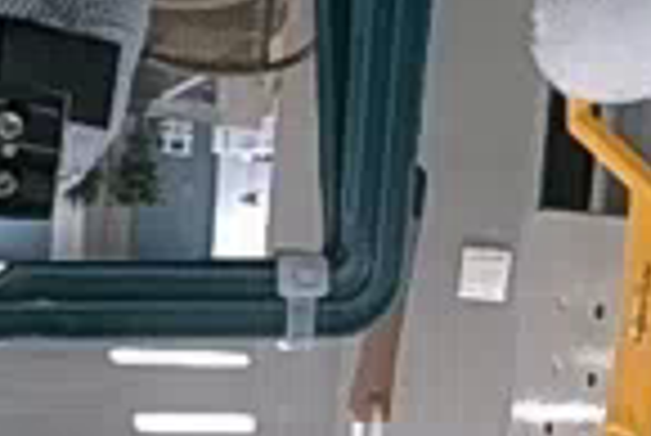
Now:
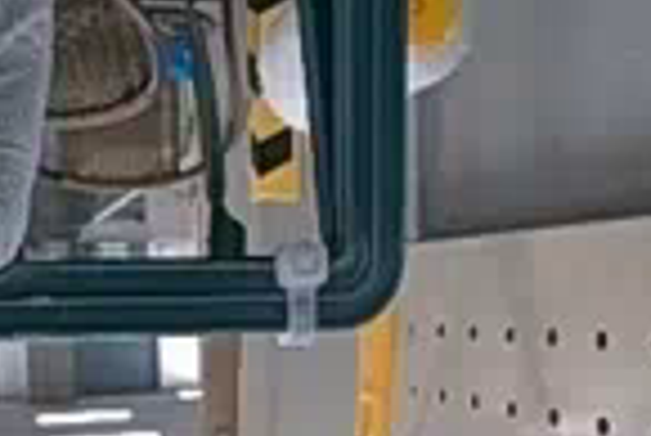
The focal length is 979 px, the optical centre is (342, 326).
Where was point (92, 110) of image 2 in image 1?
out of view
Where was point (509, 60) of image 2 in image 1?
out of view
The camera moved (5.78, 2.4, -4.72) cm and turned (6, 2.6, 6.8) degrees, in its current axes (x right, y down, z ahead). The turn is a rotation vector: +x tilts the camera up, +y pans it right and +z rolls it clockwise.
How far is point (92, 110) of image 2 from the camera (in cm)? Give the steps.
In image 1: out of view, so can't triangulate
Depth ≈ 149.5 cm
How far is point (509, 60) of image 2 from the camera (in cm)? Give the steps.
In image 1: out of view, so can't triangulate
Depth ≈ 43.0 cm
